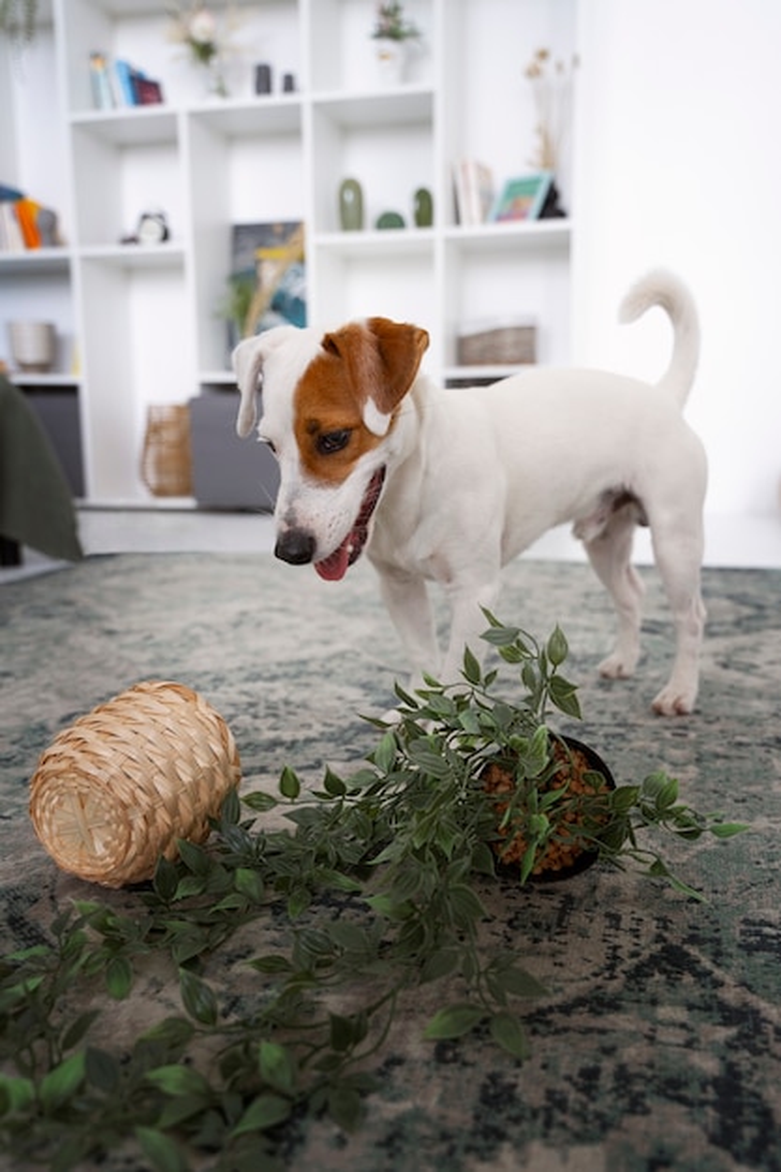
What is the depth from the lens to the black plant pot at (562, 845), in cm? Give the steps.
Edge pixels: (551, 734), (551, 882)
Physical size parallel to the image plane ≈ 15.0 cm
Size in pixels = 882 − 734 = 148 px
Focal length ≈ 940 px
Depth = focal length × physical size / size in pixels = 940 × 15.0 / 148 = 95.3 cm
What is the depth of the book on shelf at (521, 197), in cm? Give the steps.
Edge pixels: (490, 222), (551, 174)
Physical size parallel to the image plane ≈ 33.2 cm
Size in pixels = √((551 − 490)² + (222 − 174)²) = 78 px
Depth = focal length × physical size / size in pixels = 940 × 33.2 / 78 = 400.1 cm
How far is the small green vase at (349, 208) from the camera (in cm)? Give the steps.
Edge pixels: (349, 178), (352, 231)
Physical size parallel to the image plane ≈ 23.8 cm
Size in pixels = √((352 − 349)² + (231 − 178)²) = 53 px
Depth = focal length × physical size / size in pixels = 940 × 23.8 / 53 = 422.1 cm
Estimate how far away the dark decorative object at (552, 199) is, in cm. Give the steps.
Edge pixels: (553, 179), (539, 219)
Physical size parallel to the image plane ≈ 18.1 cm
Size in pixels = √((553 − 539)² + (219 − 179)²) = 42 px
Depth = focal length × physical size / size in pixels = 940 × 18.1 / 42 = 405.1 cm
